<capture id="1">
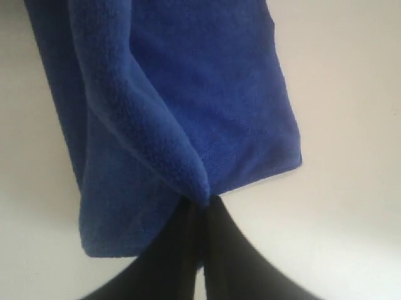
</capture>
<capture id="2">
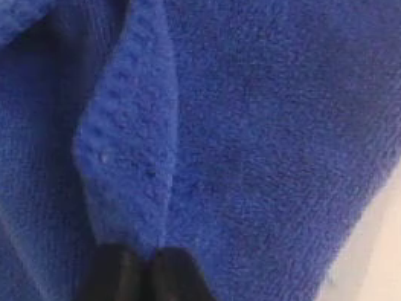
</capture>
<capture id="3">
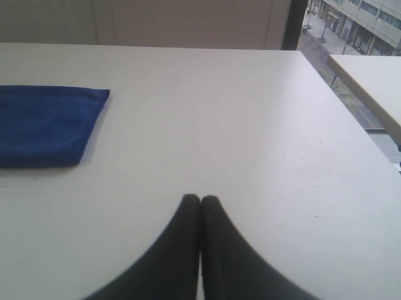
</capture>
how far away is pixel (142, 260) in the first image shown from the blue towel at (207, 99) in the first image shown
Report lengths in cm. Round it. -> 20
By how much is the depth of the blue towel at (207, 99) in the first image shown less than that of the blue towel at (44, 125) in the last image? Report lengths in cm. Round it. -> 16
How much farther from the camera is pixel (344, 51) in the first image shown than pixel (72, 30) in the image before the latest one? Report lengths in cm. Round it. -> 18
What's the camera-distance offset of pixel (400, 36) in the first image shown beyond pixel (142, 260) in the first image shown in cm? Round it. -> 33
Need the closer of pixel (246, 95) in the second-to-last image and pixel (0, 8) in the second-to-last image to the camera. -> pixel (0, 8) in the second-to-last image
